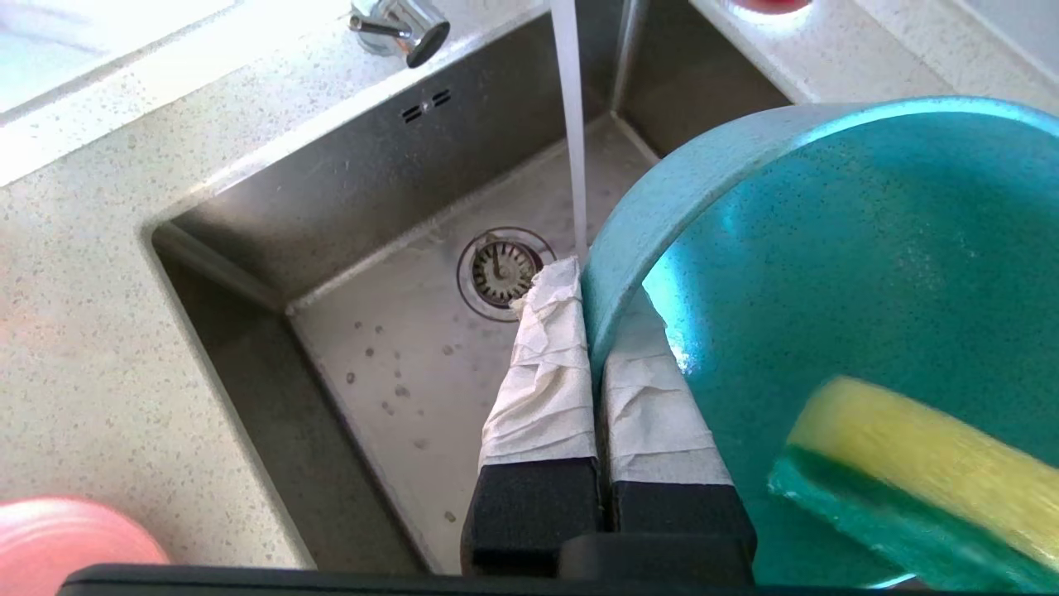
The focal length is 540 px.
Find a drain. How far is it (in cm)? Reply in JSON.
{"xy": [502, 271], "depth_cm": 61.6}
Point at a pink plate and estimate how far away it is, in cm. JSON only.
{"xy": [69, 535], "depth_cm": 32.2}
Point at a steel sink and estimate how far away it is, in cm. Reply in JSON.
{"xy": [414, 364], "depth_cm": 58.2}
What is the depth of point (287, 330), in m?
0.579
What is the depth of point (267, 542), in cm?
32.8
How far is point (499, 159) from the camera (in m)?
0.620
